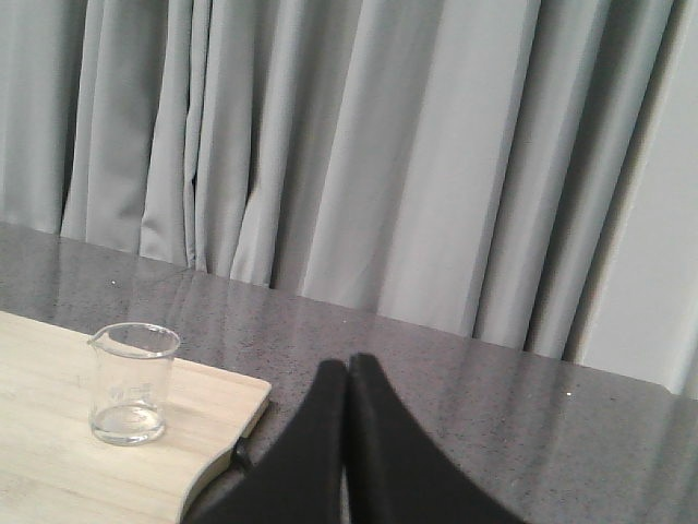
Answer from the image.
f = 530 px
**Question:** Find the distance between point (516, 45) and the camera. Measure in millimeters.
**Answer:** around 671 mm

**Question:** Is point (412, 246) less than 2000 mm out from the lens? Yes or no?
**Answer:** yes

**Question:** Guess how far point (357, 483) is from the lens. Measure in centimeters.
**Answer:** around 9.1 cm

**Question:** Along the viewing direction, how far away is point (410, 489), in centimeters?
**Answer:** around 6.9 cm

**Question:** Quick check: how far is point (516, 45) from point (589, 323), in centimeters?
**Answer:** around 37.5 cm

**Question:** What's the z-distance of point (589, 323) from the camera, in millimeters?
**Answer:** around 722 mm

